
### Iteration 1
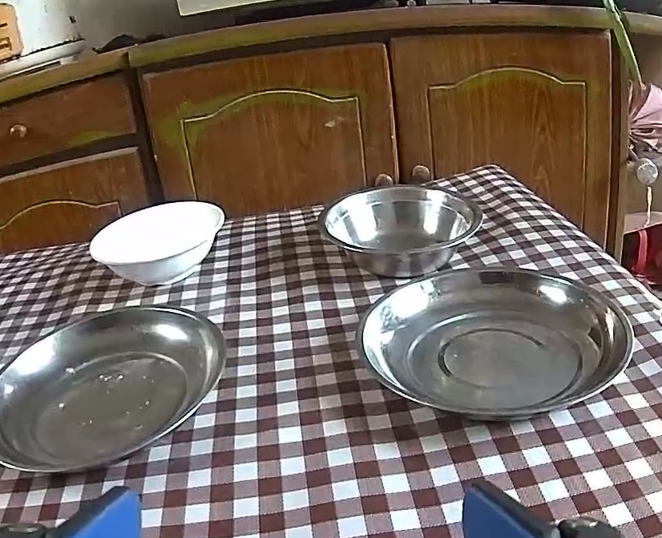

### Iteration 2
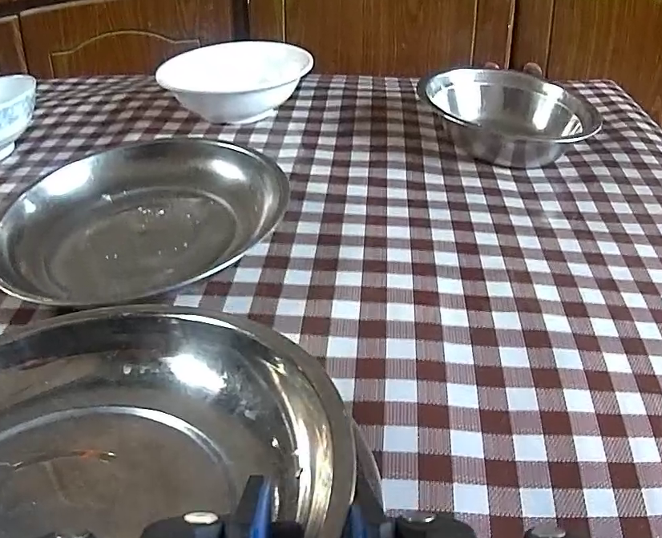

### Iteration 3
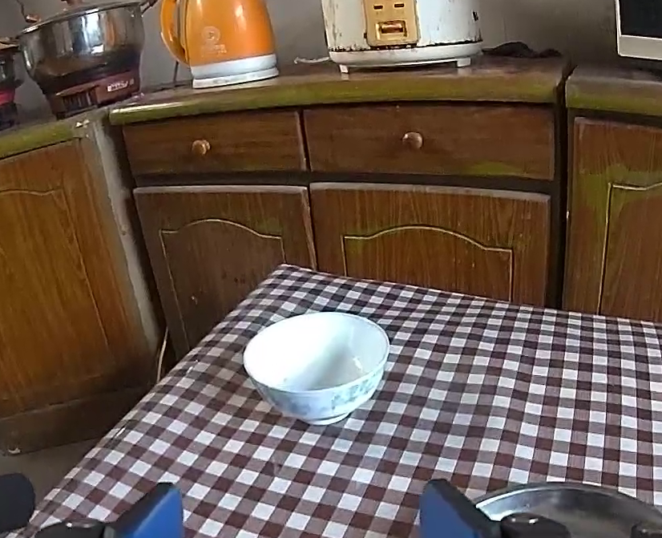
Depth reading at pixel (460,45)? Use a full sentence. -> The range from the camera to pixel (460,45) is 89.0 cm.
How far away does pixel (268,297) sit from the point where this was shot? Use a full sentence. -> From the viewpoint of this photo, pixel (268,297) is 74.5 cm away.
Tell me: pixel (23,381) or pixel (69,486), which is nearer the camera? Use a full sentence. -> The nearer to the camera, of pixel (23,381) and pixel (69,486), is pixel (69,486).
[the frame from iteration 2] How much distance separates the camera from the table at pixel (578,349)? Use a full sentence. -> The distance between the camera and the table at pixel (578,349) comes out to 31.2 cm.
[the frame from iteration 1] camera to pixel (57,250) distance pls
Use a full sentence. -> By my estimate, pixel (57,250) is 80.4 cm from the camera.
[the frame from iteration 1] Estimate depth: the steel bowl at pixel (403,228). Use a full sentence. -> The distance between the camera and the steel bowl at pixel (403,228) comes out to 66.5 cm.
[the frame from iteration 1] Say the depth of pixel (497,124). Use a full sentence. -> The distance from the camera to pixel (497,124) is 90.7 cm.
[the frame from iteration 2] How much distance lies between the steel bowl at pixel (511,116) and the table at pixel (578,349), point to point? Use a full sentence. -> The table at pixel (578,349) lies at a distance from the steel bowl at pixel (511,116) of about 31.7 cm.
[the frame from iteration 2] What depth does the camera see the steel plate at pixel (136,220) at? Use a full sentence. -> The steel plate at pixel (136,220) appears at a camera distance of 42.4 cm.
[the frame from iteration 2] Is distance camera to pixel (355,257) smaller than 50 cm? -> Yes.
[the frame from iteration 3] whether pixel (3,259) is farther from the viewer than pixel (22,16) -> No.
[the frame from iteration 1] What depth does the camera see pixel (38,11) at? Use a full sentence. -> Looking through the camera, pixel (38,11) is about 92.2 cm away.
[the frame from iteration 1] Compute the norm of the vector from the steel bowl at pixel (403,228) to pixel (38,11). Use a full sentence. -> The distance from the steel bowl at pixel (403,228) to pixel (38,11) is 78.7 cm.
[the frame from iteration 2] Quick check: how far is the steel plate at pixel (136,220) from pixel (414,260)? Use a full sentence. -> The distance from the steel plate at pixel (136,220) to pixel (414,260) is 20.4 cm.
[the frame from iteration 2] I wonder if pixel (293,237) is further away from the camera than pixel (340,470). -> Yes.
